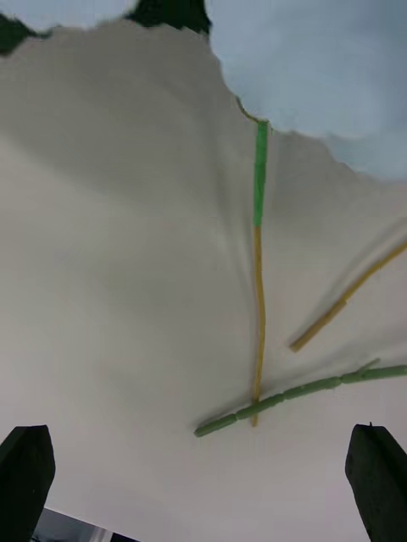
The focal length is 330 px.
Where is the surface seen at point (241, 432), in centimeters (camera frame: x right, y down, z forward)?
(2.5, 10.3, 21.1)

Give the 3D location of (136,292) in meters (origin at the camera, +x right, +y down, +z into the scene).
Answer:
(-0.033, 0.011, 0.166)

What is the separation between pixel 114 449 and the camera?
224mm

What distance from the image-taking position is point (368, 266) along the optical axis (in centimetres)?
15.5

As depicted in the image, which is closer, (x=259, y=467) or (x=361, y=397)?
(x=361, y=397)

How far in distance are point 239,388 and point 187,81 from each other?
0.520 feet

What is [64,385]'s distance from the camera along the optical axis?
19.8 centimetres

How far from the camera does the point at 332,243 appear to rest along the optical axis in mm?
150

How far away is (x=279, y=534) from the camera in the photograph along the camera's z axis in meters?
0.27

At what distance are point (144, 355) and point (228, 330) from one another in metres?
0.05

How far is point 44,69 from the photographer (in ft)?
0.40

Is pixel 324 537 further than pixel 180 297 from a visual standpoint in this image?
Yes

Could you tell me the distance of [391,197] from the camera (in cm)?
14.0

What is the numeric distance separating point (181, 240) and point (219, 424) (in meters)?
0.12

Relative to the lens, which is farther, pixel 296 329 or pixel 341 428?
pixel 341 428

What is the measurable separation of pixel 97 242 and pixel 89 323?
0.05 m

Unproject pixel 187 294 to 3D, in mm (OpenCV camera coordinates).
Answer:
(-7, 11, 165)

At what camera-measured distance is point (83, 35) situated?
4.62 inches

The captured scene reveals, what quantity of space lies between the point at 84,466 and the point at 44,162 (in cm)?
21.0

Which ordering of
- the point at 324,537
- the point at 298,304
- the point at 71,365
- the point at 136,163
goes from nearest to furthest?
1. the point at 136,163
2. the point at 298,304
3. the point at 71,365
4. the point at 324,537

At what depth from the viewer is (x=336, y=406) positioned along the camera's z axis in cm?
19.8

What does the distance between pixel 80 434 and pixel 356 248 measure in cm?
20.3

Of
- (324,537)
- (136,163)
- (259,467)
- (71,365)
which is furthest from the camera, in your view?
(324,537)
